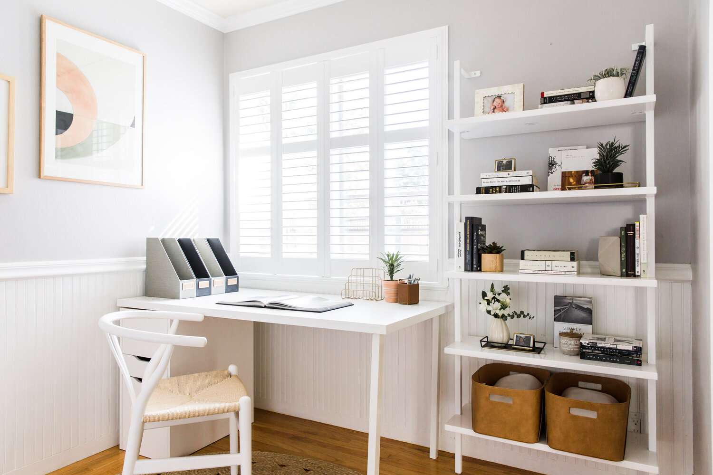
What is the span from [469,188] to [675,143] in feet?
2.80

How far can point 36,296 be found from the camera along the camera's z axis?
6.98 ft

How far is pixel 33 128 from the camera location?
2115 millimetres

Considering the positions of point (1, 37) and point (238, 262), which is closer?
point (1, 37)

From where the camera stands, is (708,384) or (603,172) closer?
(708,384)

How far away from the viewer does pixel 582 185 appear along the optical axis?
6.16 feet

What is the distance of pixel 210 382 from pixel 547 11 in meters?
2.19

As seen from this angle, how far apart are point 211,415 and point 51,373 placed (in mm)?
1077

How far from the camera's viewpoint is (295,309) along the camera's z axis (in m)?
2.06

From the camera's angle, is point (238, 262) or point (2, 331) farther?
point (238, 262)

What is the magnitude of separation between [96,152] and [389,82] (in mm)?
1531

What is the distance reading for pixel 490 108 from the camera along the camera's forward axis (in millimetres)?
2084

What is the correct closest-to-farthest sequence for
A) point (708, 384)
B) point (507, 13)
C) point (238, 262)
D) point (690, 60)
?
point (708, 384)
point (690, 60)
point (507, 13)
point (238, 262)

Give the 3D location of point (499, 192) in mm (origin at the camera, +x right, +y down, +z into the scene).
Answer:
(610, -193, 2010)

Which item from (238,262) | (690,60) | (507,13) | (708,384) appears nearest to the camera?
(708,384)

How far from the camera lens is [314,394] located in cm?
274

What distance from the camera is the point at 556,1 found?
6.99 feet

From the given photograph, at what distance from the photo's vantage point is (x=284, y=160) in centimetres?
288

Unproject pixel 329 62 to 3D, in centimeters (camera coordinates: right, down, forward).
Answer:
(-16, -101, 272)

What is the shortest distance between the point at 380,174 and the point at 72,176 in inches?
59.3

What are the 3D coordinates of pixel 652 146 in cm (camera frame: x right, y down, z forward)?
(110, -34, 176)

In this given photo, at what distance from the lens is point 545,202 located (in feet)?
6.95

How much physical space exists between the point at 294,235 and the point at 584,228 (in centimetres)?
157
